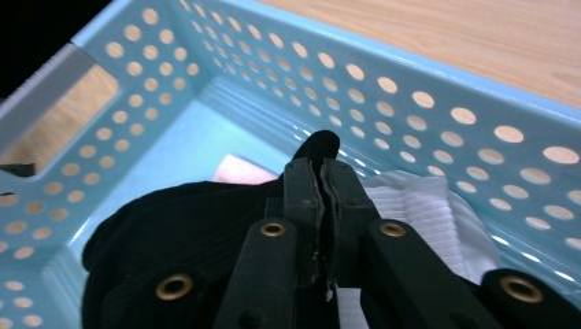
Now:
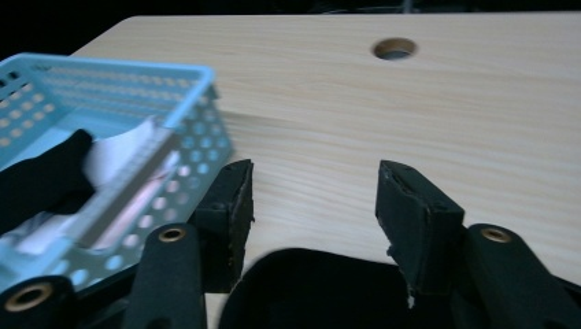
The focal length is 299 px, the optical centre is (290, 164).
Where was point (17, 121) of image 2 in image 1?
[153, 95]
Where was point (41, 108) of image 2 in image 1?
[185, 71]
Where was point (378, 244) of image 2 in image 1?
out of view
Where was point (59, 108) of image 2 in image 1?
[203, 70]
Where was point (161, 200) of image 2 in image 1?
out of view
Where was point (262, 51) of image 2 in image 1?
out of view
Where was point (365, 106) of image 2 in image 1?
out of view
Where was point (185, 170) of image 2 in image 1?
out of view
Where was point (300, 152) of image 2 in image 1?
out of view
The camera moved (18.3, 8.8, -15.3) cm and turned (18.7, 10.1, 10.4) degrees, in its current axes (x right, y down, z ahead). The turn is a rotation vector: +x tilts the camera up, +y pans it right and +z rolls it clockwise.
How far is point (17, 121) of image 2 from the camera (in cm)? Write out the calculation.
Same point in image 1: (153, 95)
Lens distortion: small
Corrected for the turn = (153, 95) rotated by (-18.7, -10.1, -10.4) degrees = (82, 225)
Shift in y = 225 − 121 = 104 px
Pixels from centre = 225 − 164 = 61 px
Depth = (focal length × move down − pixels from centre × move ahead) / shift = (299 × 8.8 − 61 × (-15.3)) / 104 = (2631.2 − (-933.3)) / 104 = 3564.5 / 104 = 34.3 cm
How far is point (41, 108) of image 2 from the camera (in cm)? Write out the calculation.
Same point in image 1: (185, 71)
Lens distortion: small
Corrected for the turn = (185, 71) rotated by (-18.7, -10.1, -10.4) degrees = (119, 194)
Shift in y = 194 − 108 = 86 px
Pixels from centre = 194 − 164 = 30 px
Depth = (focal length × move down − pixels from centre × move ahead) / shift = (299 × 8.8 − 30 × (-15.3)) / 86 = (2631.2 − (-459)) / 86 = 3090.2 / 86 = 35.9 cm
